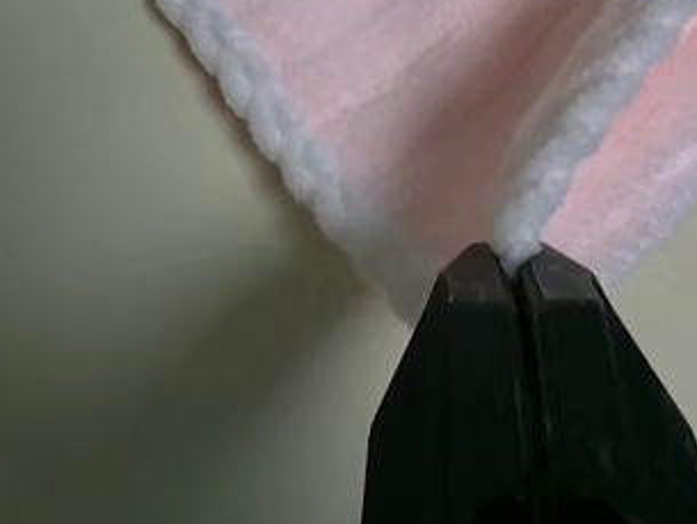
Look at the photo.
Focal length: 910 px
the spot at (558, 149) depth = 12 centimetres.
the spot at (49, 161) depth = 16 centimetres.
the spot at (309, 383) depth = 17 centimetres.
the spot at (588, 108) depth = 12 centimetres.
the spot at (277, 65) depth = 17 centimetres.
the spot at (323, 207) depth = 15 centimetres.
